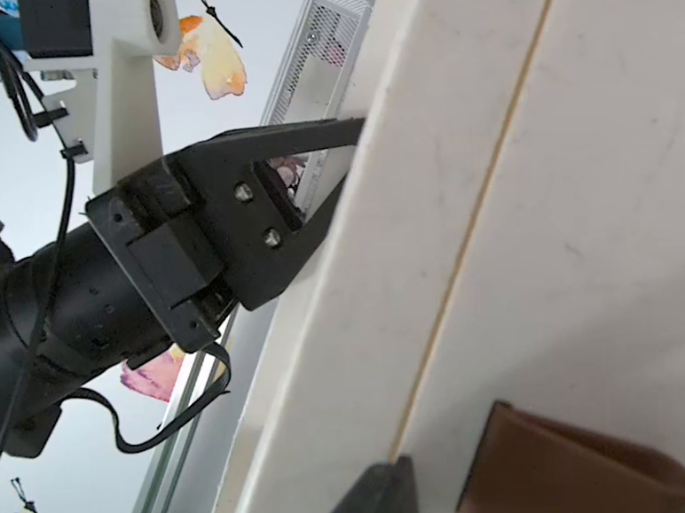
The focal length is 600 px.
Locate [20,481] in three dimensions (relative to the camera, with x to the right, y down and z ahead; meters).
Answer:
(-0.328, 0.222, 0.862)

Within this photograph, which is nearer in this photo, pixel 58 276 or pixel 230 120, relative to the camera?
pixel 58 276

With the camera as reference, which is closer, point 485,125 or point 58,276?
point 485,125

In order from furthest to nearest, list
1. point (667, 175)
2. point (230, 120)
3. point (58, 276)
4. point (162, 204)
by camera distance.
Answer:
point (230, 120) → point (58, 276) → point (162, 204) → point (667, 175)

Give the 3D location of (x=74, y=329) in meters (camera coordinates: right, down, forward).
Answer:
(-0.093, 0.022, 0.276)

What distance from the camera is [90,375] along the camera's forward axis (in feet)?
0.961

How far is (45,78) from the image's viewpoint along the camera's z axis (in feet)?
0.928

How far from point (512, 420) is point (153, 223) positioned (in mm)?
176

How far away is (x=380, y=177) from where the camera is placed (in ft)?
0.322

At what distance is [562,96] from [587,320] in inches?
1.45

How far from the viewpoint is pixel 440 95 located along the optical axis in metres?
0.094

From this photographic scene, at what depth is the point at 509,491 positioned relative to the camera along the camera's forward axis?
4.00 inches

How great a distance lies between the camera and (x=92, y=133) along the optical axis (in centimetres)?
28.6

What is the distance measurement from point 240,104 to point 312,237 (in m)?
0.519

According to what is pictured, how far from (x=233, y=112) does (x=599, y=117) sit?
2.255 ft

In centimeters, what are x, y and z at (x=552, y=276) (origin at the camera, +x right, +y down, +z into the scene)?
(3.5, 0.4, 9.8)

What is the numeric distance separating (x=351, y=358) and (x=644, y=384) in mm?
51

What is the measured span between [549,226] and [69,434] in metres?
0.826

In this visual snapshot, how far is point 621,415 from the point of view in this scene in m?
0.102

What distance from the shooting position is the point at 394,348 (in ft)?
0.343

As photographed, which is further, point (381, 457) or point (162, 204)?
point (162, 204)

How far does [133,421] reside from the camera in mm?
828

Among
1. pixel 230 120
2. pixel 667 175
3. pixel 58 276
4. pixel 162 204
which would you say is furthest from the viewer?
pixel 230 120
